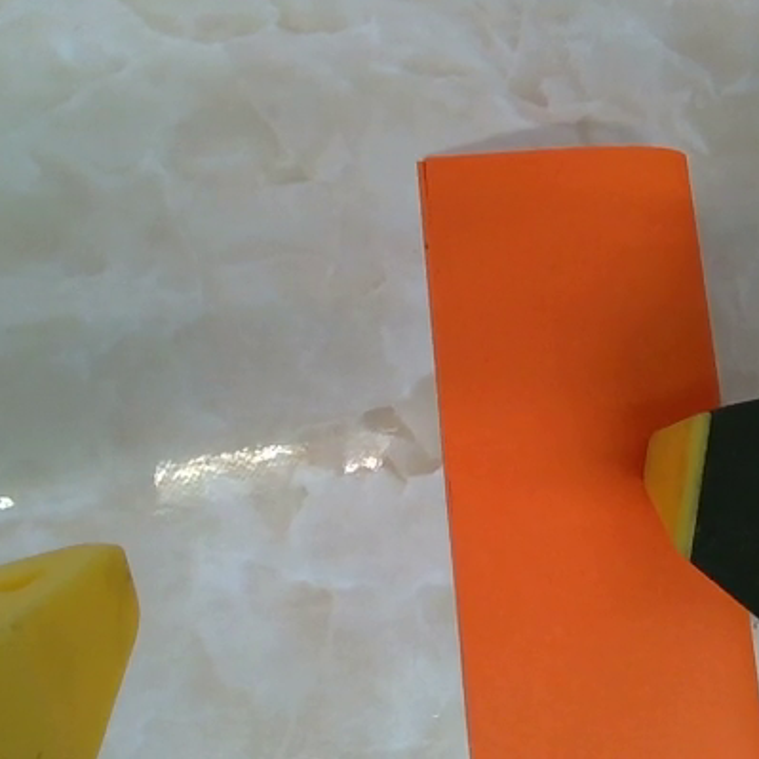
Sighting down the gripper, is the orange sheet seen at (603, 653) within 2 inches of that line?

No.

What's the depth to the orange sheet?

About 8.5 inches.

